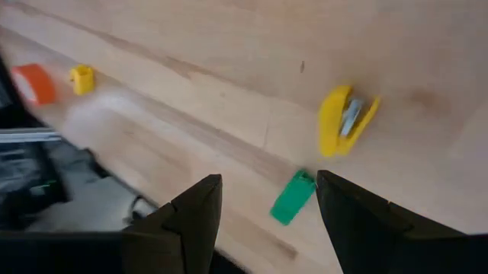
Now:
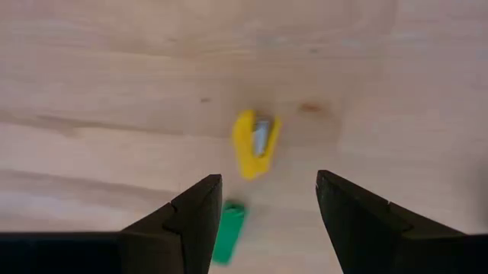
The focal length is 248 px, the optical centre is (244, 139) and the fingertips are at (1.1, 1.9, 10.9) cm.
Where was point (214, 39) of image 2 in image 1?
out of view
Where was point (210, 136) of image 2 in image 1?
[301, 105]
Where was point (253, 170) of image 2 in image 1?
[333, 149]
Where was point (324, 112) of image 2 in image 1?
[436, 106]
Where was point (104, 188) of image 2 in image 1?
[204, 127]
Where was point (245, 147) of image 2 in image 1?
[330, 126]
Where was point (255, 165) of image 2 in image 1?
[337, 145]
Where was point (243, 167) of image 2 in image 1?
[322, 144]
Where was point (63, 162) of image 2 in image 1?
[179, 98]
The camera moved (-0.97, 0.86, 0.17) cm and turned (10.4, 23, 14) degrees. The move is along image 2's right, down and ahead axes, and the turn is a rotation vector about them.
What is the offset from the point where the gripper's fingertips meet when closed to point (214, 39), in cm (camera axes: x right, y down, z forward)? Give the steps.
Match in image 1: out of view, so can't triangulate
Estimated depth ≈ 13.5 cm
Right of the camera = (x − centre x) × depth / focal length = (214 − 244) × 13.5 / 248 = -1.6 cm
Down from the camera = (y − centre y) × depth / focal length = (39 − 139) × 13.5 / 248 = -5.4 cm
From the fingertips = (right, down, depth) − fingertips = (-1.6, -5.4, 13.5) − (1.1, 1.9, 10.9) = (-2.7, -7.3, 2.6) cm
If I closed now, would that point be between the fingertips? no
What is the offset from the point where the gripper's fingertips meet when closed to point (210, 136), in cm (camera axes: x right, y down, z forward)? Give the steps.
Match in image 1: (301, 105)
Lens distortion: small
Corrected for the turn = (301, 105) rotated by (-10.4, -23, -14) degrees = (196, 150)
Shift in x = 196 − 210 = -14 px
Pixels from centre = 196 − 244 = -48 px
Depth = (focal length × move right − pixels from centre × move ahead) / shift = (248 × (-0.97) − (-48) × 0.17) / (-14) = (-240.56 − (-8.16)) / (-14) = -232.4 / (-14) = 16.6 cm
Right of the camera = (x − centre x) × depth / focal length = (210 − 244) × 16.6 / 248 = -2.3 cm
Down from the camera = (y − centre y) × depth / focal length = (136 − 139) × 16.6 / 248 = -0.2 cm
From the fingertips = (right, down, depth) − fingertips = (-2.3, -0.2, 16.6) − (1.1, 1.9, 10.9) = (-3.4, -2.1, 5.7) cm
If I closed now, would that point be between the fingertips? no
